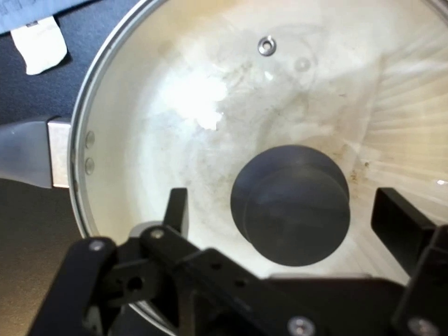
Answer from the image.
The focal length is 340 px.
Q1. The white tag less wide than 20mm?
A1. No

